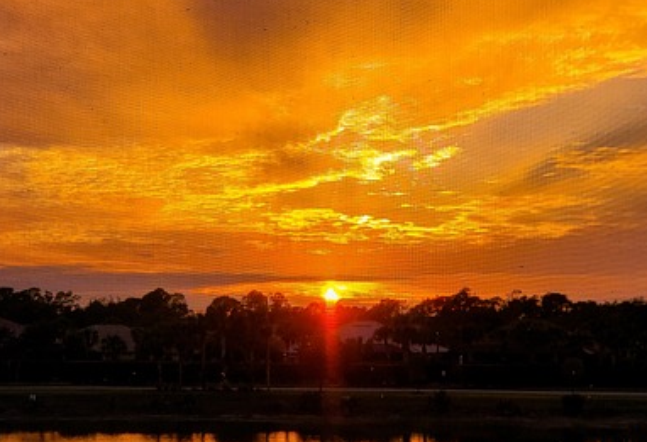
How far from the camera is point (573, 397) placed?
221 feet

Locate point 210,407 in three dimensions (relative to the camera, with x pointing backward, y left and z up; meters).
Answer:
(-71.45, 8.08, -13.39)

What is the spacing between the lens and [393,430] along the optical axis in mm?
64836

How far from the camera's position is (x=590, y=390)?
261 ft

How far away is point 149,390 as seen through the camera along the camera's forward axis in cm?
7796

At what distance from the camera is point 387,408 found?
6967 centimetres

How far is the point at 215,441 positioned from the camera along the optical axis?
59.3m

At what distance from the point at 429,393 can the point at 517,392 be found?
25.5 feet

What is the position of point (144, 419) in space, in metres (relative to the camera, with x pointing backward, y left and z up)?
(-68.56, 12.34, -13.71)

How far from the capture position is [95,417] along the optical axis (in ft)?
226

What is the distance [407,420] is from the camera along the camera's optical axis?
6760 cm

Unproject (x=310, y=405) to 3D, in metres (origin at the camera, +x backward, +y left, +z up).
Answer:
(-70.62, 0.90, -13.04)

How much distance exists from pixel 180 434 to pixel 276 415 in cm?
892

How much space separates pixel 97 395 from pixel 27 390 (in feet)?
27.6

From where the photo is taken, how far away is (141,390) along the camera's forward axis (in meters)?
78.2

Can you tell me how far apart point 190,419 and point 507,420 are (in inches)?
839
